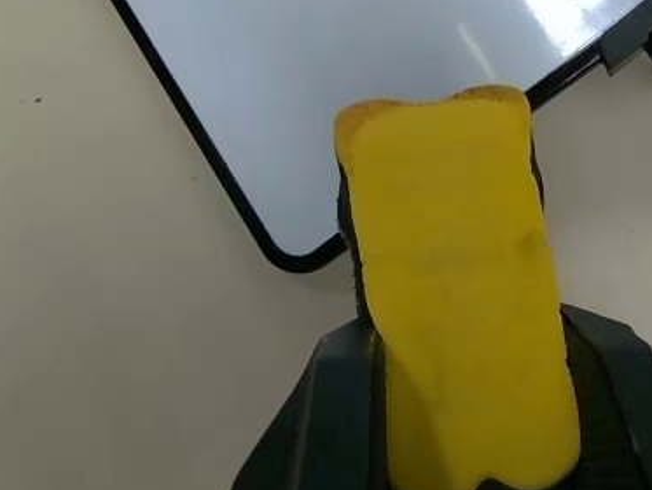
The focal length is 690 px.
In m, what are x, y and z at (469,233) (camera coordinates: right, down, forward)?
(0.019, -0.001, 0.089)

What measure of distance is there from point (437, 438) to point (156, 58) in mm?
160

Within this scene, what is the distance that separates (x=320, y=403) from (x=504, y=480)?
2.3 centimetres

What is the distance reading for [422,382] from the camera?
3.20 inches

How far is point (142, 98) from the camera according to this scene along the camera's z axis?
0.207 metres

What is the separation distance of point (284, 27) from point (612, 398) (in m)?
0.146

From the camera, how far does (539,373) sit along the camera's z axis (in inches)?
3.13

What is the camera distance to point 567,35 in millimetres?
161

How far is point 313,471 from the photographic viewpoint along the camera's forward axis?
0.064 m

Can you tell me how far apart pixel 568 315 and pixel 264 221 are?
120mm

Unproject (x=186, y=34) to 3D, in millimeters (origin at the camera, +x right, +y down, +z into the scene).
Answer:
(-39, -59, 200)

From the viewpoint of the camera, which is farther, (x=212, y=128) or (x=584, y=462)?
(x=212, y=128)

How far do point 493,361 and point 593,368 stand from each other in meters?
0.012

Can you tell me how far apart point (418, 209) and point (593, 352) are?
0.097ft

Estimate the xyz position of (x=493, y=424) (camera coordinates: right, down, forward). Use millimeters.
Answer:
(19, 21, 78)

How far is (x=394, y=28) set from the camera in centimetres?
17.7

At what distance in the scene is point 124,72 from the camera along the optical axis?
21.0 cm

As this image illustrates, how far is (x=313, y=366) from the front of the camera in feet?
0.262

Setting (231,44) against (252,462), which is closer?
(252,462)

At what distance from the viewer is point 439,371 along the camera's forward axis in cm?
8.1
